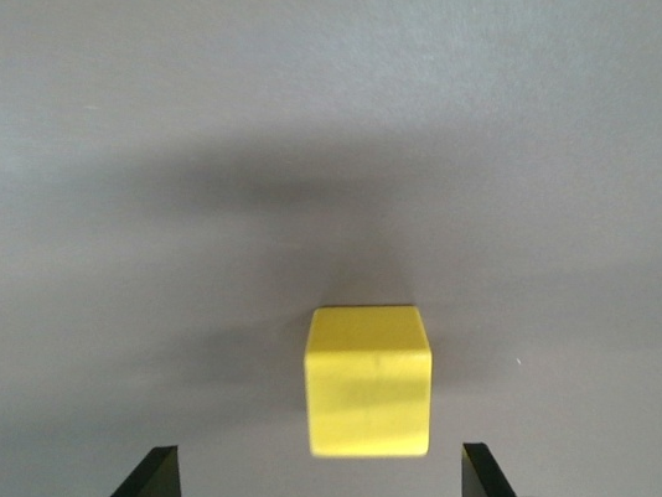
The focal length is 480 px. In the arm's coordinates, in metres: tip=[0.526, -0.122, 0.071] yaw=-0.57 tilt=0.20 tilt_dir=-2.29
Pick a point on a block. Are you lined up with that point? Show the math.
Block: pixel (367, 379)
Where the gripper would land: (327, 402)
Error right in the picture ≈ 0.016 m
Error up in the picture ≈ 0.010 m
Picture right, in the arm's axes = (cos(yaw), sin(yaw)) = (cos(-0.57), sin(-0.57)) = (0.842, -0.540)
Picture up, in the arm's axes = (-sin(yaw), cos(yaw)) = (0.540, 0.842)
Move = error right × picture right + error up × picture up = 0.016 × (0.842, -0.540) + 0.010 × (0.540, 0.842) = (0.019, 0.000) m
New position = tip + move = (0.526, -0.122) + (0.019, 0.000) = (0.545, -0.122) m
Distance to move = √(0.019² + 0.000²) = 0.019 m
Lined up (within 0.02 m)? 0.019 < 0.02, so yes
